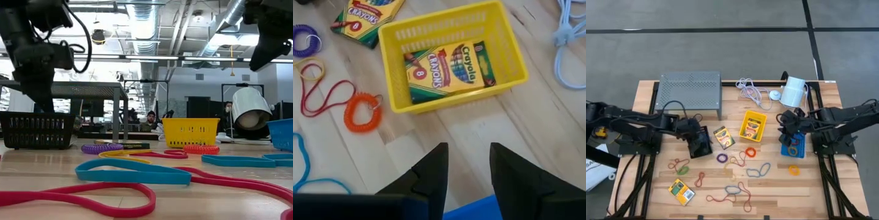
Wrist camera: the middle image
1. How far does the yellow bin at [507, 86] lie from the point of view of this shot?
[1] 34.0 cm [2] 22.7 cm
2
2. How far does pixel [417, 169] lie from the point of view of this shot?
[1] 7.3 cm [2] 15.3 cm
1
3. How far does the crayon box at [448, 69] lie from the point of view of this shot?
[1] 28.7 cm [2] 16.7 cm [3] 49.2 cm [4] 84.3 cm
1
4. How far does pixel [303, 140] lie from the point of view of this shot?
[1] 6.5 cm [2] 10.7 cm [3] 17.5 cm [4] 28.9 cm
4
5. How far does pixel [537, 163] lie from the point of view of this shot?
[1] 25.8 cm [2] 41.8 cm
1
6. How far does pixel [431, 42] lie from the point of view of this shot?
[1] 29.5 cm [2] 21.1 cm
1
